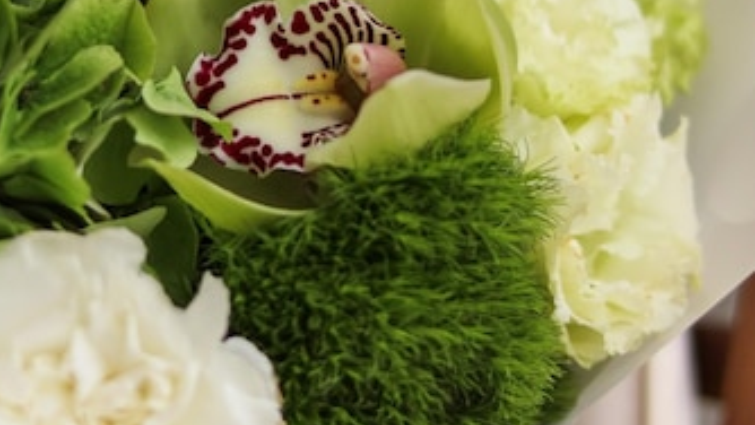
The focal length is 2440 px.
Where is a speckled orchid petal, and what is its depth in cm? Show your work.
Location: (290, 80)
Endpoints: (200, 136), (383, 23)
Span in pixels = sqrt((383 - 200)^2 + (136 - 23)^2) = 215 px
True span ≈ 3.9 cm
Depth = focal length * true span / span in pixels = 2440 * 3.9 / 215 = 44.3 cm
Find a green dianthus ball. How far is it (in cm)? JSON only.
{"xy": [405, 326], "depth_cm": 42.5}
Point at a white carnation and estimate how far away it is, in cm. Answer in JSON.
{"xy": [114, 387], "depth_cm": 40.4}
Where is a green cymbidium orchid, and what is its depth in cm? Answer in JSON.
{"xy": [360, 5], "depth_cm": 44.2}
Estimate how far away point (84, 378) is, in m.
0.40
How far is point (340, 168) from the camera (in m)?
0.43
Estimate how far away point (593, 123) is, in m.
0.47
